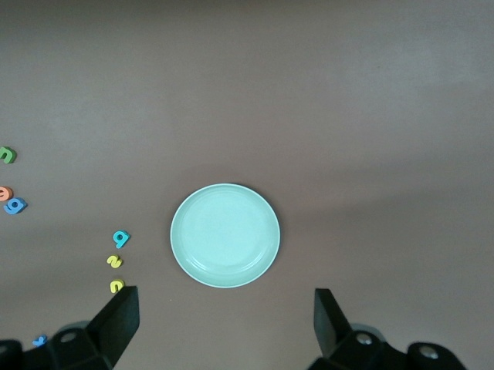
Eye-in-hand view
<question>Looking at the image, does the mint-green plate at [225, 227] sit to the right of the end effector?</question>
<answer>no</answer>
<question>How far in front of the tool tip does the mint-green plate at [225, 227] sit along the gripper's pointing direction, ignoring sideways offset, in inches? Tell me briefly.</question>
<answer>I'd say 15.4 inches.</answer>
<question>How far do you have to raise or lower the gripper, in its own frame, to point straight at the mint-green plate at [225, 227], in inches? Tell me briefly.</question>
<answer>Shift 2.4 inches down.</answer>
